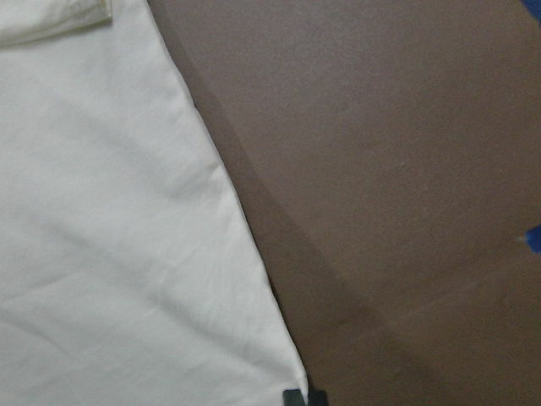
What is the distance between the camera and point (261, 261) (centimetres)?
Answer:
18.9 centimetres
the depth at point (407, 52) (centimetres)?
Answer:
18.8 centimetres
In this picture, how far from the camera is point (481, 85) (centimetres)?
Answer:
17.9 centimetres
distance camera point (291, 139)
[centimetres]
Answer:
19.5 centimetres
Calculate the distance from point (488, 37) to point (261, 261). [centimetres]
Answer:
14.9 centimetres
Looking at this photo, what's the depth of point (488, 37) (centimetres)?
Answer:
18.1 centimetres
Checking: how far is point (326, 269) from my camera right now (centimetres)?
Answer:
18.3 centimetres
